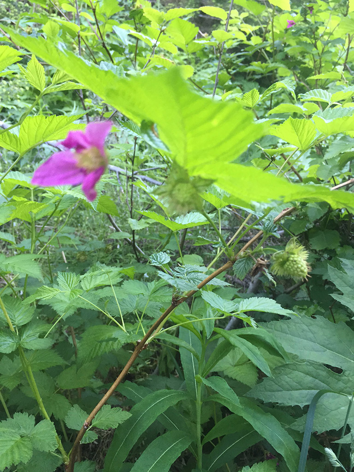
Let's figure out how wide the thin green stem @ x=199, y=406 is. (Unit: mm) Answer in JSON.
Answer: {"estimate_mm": 4}
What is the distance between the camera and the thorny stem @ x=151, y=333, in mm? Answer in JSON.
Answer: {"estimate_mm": 216}
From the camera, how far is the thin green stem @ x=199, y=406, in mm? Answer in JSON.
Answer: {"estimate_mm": 260}
